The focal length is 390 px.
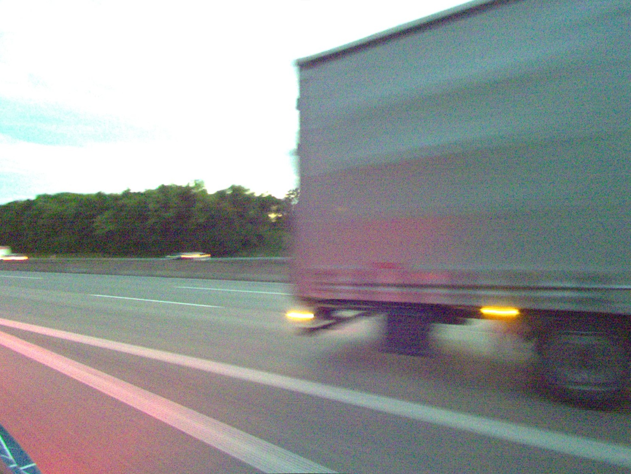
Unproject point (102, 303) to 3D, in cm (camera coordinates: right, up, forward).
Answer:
(-606, -184, 1107)

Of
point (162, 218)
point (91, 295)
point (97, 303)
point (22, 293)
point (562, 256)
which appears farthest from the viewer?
point (162, 218)

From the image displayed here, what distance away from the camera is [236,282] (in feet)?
64.5

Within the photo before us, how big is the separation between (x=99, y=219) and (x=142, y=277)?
59.2m

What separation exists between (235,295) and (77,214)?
262 feet

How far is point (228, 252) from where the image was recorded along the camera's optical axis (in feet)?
227

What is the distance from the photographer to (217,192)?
78413 millimetres

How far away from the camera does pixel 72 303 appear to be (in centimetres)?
1072

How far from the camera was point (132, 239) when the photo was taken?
2780 inches

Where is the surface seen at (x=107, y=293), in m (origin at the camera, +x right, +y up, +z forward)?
(-7.59, -1.98, 14.19)

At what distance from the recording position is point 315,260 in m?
5.01

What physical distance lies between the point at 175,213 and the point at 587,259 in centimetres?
7097

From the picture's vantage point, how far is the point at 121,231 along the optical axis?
72.6 m

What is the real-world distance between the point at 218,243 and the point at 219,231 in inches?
83.4

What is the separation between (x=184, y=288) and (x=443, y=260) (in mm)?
13517

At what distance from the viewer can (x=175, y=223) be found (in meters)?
71.6

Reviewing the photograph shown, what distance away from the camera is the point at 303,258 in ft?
16.8

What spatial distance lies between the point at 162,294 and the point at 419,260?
1158 centimetres

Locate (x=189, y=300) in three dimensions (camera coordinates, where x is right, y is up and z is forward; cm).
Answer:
(-378, -184, 1172)

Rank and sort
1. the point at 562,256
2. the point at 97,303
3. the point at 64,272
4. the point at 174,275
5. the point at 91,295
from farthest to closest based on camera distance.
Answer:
the point at 64,272 → the point at 174,275 → the point at 91,295 → the point at 97,303 → the point at 562,256

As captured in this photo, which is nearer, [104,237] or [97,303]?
[97,303]

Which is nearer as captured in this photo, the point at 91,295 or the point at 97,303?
the point at 97,303

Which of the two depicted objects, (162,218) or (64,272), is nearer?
(64,272)
